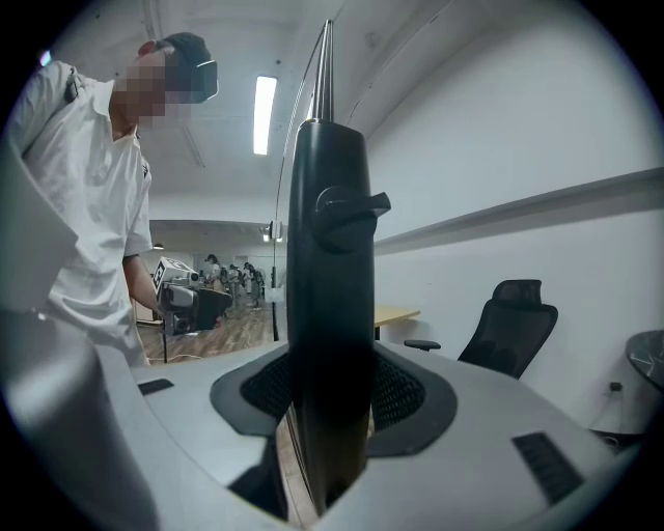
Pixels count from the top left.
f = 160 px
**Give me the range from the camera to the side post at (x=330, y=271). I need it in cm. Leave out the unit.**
8.0

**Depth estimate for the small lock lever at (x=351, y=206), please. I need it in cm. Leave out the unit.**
7.9

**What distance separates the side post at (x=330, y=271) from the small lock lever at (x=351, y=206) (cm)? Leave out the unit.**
3.6

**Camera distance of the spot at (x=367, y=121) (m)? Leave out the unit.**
1.782

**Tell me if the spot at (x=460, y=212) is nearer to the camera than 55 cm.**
No.

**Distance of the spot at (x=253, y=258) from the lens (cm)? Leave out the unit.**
506.7

